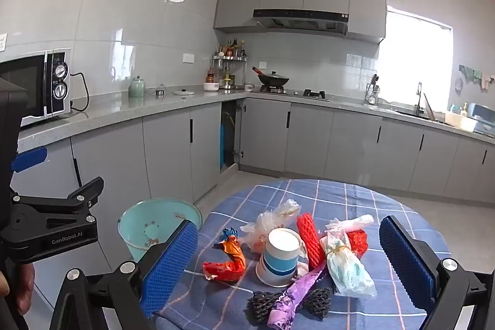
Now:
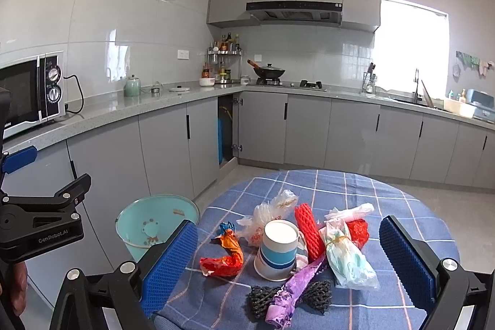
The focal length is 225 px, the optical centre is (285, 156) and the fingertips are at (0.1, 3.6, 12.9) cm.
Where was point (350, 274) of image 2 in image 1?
[350, 282]
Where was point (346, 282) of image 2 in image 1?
[345, 290]
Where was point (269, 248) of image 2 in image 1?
[272, 255]
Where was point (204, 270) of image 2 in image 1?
[207, 274]
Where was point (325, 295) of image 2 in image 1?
[324, 302]
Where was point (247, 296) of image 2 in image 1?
[249, 300]
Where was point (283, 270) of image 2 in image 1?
[285, 276]
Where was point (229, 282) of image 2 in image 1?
[231, 287]
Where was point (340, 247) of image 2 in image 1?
[340, 256]
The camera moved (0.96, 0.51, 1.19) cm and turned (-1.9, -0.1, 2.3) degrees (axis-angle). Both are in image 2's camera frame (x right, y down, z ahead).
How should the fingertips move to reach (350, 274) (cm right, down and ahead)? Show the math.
Match in image 1: (350, 282)
Lens distortion: too large to triangulate
Estimated depth ≈ 27.2 cm
Right of the camera ≈ 9.1 cm
Down from the camera ≈ 16.3 cm
From the fingertips = (right, down, depth) - fingertips = (9.1, 16.3, 27.2) - (0.1, 3.6, 12.9) = (9.0, 12.7, 14.3) cm
Would closing now pinch that exact spot? no
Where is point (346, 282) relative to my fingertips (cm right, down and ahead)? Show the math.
Match in image 1: (345, 290)
Lens distortion: too large to triangulate
Estimated depth ≈ 28.6 cm
Right of the camera ≈ 9.0 cm
Down from the camera ≈ 18.7 cm
From the fingertips = (right, down, depth) - fingertips = (9.0, 18.7, 28.6) - (0.1, 3.6, 12.9) = (8.9, 15.1, 15.7) cm
Would closing now pinch that exact spot? no
